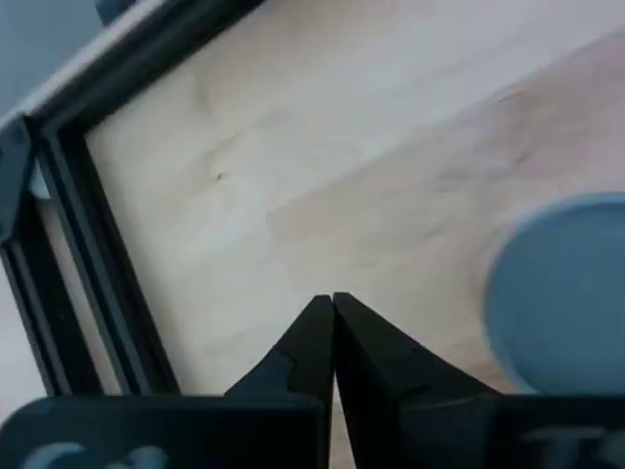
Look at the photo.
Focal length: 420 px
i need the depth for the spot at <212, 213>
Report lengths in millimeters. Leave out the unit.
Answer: 222
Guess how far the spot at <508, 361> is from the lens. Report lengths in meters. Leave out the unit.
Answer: 0.126
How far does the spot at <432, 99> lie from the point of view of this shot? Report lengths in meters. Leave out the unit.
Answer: 0.184
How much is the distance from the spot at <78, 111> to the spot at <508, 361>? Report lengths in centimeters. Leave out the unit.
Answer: 24.3
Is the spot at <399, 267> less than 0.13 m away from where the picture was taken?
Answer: No
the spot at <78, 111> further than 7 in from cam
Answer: Yes
